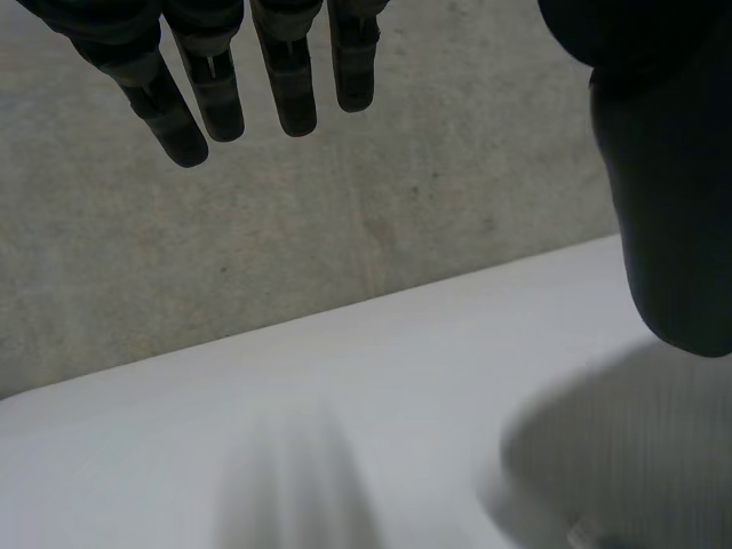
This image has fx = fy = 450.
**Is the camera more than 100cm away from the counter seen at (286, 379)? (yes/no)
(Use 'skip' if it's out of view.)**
no

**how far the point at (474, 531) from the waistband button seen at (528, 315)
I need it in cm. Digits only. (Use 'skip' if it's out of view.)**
skip

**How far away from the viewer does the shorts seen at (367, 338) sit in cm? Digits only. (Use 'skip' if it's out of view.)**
skip

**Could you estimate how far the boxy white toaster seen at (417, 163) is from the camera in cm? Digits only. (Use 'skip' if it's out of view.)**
skip

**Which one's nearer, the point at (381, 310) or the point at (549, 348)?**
point at (549, 348)

